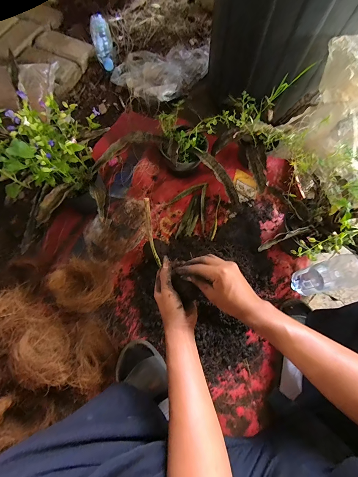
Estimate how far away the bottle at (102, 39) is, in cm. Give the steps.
Opposite edges: (95, 13), (110, 72)
True size ≈ 21.9 cm
Size in pixels = √((110 − 95)² + (72 − 13)²) = 61 px
Focal length ≈ 240 px
Distance = focal length × true size / size in pixels = 240 × 21.9 / 61 = 86.2 cm
